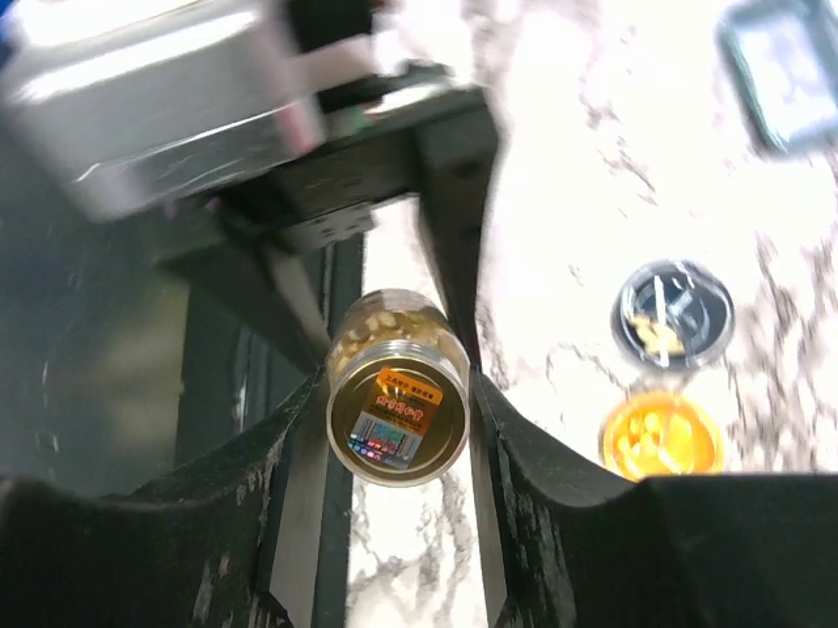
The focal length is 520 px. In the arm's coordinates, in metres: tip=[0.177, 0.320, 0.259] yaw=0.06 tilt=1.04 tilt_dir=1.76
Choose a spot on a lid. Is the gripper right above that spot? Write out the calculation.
Lid: pixel (659, 435)
Where the gripper would land: (401, 384)
Gap right in the picture ≈ 0.120 m
Gap up in the picture ≈ -0.031 m
Picture right, in the arm's axes = (cos(yaw), sin(yaw)) = (cos(0.06), sin(0.06)) = (0.998, 0.060)
Picture up, in the arm's axes = (-sin(yaw), cos(yaw)) = (-0.060, 0.998)
Move = gap right × picture right + gap up × picture up = 0.120 × (0.998, 0.060) + (-0.031) × (-0.060, 0.998) = (0.122, -0.024) m
New position = tip + move = (0.177, 0.320) + (0.122, -0.024) = (0.299, 0.296) m
Length of the move = √(0.122² + (-0.024)²) = 0.124 m
Lined up (within 0.02 m)? 0.124 ≥ 0.02, so no
